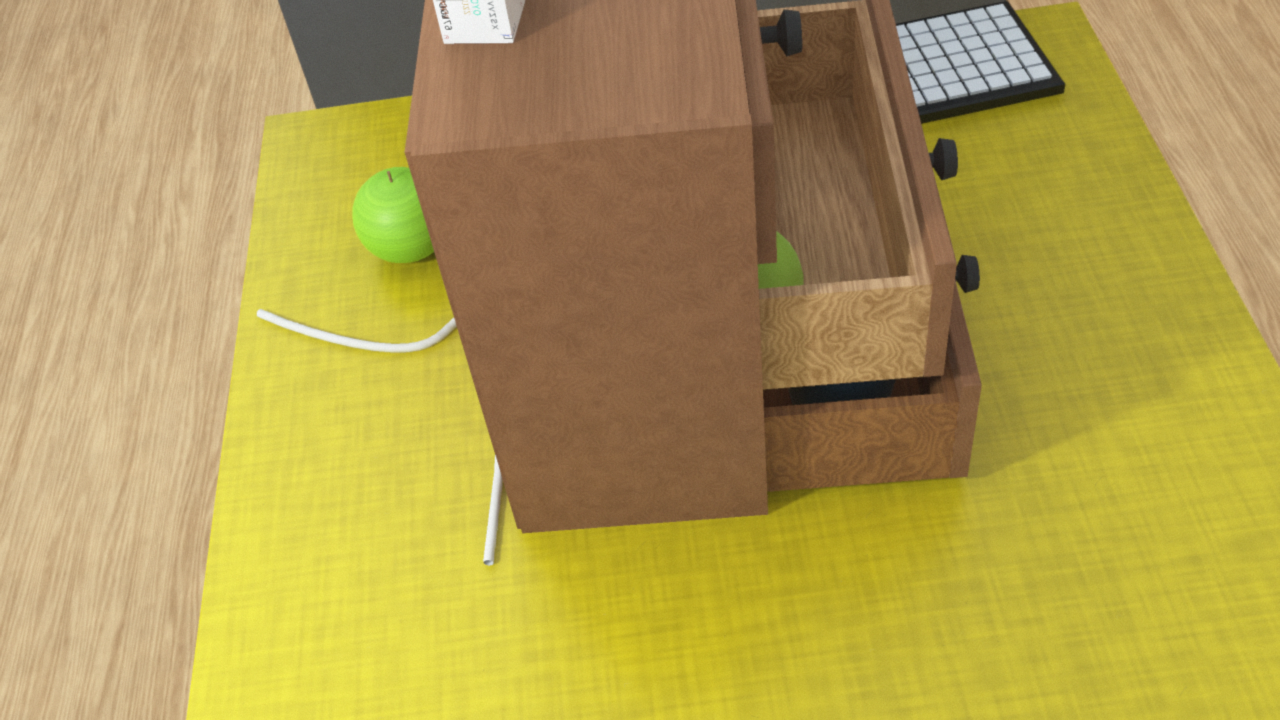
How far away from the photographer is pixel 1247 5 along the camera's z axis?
2411mm

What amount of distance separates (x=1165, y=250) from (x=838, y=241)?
0.994 ft

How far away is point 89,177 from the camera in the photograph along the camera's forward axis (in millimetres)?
2409

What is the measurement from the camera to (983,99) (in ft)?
3.778

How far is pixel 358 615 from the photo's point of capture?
2.925 feet

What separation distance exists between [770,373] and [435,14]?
11.40 inches

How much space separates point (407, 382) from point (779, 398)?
285 millimetres

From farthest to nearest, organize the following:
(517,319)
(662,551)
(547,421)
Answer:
1. (662,551)
2. (547,421)
3. (517,319)

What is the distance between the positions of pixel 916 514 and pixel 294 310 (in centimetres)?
52.2

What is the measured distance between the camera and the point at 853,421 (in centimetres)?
85.8

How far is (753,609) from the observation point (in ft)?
2.841

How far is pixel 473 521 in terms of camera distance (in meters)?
0.932

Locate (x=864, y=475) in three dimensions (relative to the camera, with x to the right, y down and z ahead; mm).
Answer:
(152, 78, 904)

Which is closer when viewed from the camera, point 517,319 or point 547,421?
point 517,319

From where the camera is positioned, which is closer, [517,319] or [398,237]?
[517,319]

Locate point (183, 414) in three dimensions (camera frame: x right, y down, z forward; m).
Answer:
(-0.690, 0.082, 2.018)

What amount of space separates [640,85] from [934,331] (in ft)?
0.786

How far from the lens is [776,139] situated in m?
0.979

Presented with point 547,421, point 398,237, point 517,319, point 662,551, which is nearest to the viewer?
point 517,319

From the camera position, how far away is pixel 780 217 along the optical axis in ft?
3.035

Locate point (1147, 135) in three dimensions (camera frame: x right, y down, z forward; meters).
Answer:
(0.427, -0.189, 1.122)

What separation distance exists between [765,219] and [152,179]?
1932mm

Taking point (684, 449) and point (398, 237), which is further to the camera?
point (398, 237)
